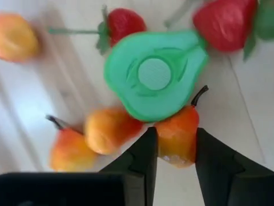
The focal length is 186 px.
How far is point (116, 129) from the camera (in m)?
0.112
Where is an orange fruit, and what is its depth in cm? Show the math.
Location: (109, 129)
Endpoints: (97, 110), (123, 144)
Size in the image = sqrt((123 - 97)^2 + (144 - 110)^2) = 43 px
Physical size ≈ 2.7 cm
Depth = focal length * physical size / size in the image = 186 * 2.7 / 43 = 11.7 cm
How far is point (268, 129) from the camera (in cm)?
11.7
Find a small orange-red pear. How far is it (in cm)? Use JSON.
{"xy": [176, 134], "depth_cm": 9.6}
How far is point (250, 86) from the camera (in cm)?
11.4
